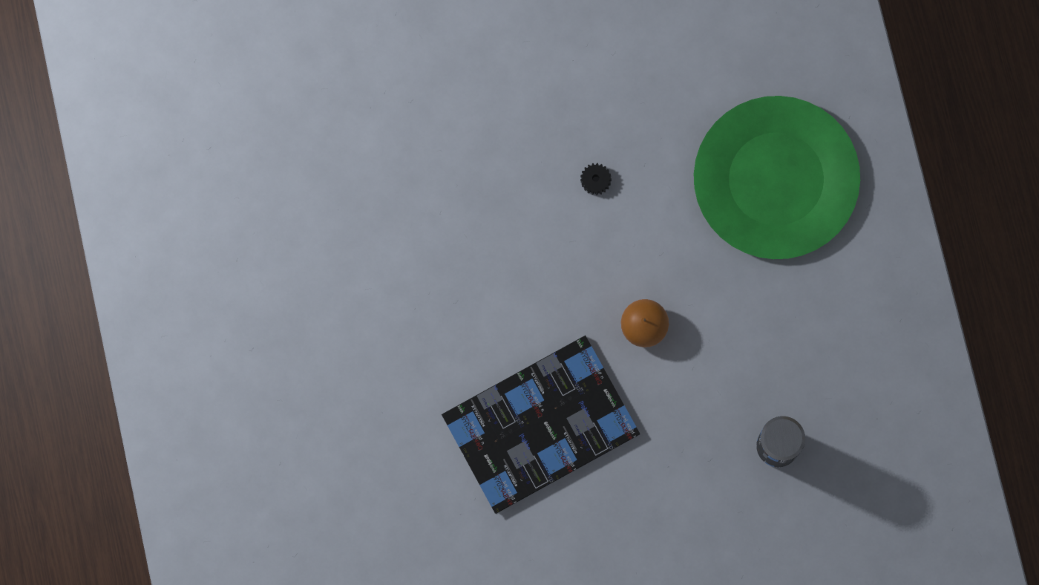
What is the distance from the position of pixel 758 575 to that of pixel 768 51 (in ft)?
2.165

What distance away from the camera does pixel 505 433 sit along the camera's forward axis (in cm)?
303.6

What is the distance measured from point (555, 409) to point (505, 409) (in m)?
0.062

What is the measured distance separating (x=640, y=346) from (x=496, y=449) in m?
0.221

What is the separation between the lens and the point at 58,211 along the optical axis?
12.826 ft

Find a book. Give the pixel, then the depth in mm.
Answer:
[540, 424], 3035 mm

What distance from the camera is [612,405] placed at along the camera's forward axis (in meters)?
3.033

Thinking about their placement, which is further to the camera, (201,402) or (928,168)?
(928,168)

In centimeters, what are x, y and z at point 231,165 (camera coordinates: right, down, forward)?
(-36.7, -16.1, 311.5)

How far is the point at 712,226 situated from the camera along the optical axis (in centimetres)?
305.3

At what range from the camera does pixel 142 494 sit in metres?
3.066

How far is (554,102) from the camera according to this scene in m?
3.102

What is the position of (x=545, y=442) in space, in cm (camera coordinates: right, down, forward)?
(3.3, 18.6, 303.1)

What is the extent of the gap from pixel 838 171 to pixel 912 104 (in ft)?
2.747

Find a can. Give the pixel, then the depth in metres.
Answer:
[781, 441], 2.895 metres

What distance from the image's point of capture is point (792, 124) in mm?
3072

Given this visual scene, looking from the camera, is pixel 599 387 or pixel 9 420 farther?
pixel 9 420

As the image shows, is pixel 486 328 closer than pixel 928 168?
Yes

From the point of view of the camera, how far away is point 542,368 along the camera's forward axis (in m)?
3.044
